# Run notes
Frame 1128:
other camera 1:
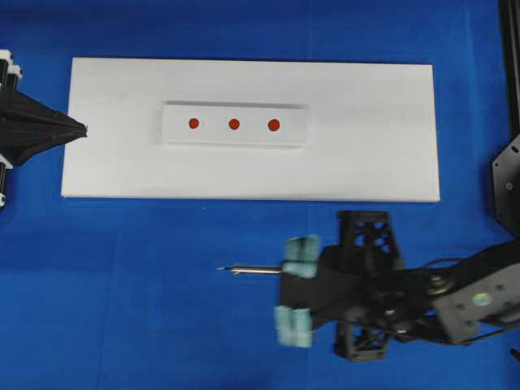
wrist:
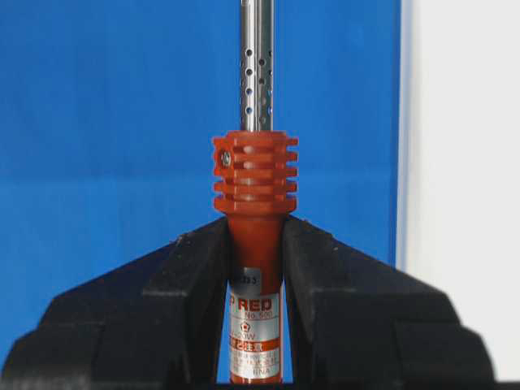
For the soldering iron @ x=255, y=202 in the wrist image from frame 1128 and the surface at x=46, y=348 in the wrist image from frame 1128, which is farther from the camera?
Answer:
The soldering iron @ x=255, y=202 in the wrist image from frame 1128
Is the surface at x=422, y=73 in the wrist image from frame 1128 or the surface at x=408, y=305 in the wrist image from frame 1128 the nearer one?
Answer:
The surface at x=408, y=305 in the wrist image from frame 1128
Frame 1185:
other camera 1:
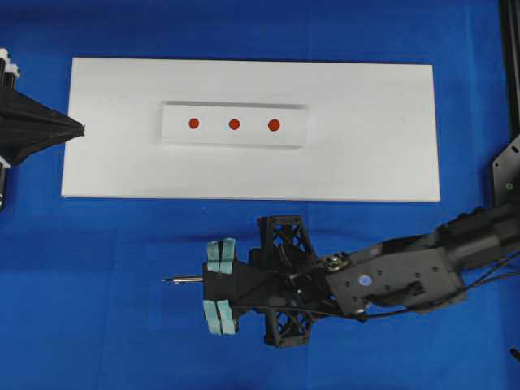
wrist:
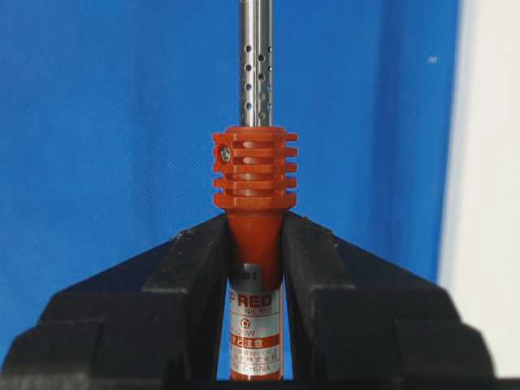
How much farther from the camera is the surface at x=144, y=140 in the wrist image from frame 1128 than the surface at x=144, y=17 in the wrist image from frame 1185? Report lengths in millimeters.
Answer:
54 mm
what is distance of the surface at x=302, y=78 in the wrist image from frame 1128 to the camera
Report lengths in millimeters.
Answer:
~305 mm
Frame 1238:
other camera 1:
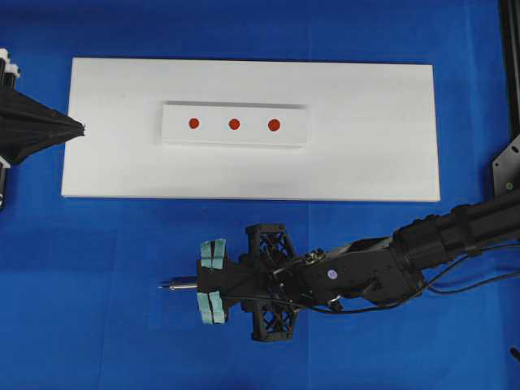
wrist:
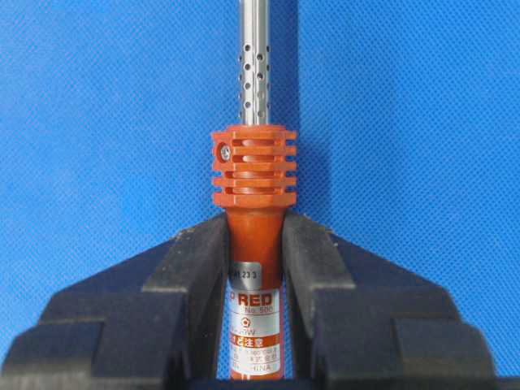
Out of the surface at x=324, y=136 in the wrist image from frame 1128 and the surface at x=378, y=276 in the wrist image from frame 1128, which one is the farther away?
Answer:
The surface at x=324, y=136 in the wrist image from frame 1128
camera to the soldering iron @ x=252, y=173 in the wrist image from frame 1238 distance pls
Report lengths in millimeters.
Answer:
~146 mm
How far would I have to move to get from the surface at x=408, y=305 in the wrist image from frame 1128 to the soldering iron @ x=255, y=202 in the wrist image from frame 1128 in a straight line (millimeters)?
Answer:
~70 mm
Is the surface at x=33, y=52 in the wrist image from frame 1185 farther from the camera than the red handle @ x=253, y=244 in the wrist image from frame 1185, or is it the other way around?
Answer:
The surface at x=33, y=52 in the wrist image from frame 1185
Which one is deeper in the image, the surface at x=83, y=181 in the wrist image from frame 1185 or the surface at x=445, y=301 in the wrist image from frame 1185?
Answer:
The surface at x=83, y=181 in the wrist image from frame 1185
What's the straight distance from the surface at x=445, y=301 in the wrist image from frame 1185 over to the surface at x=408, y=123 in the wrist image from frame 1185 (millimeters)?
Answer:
~194 mm
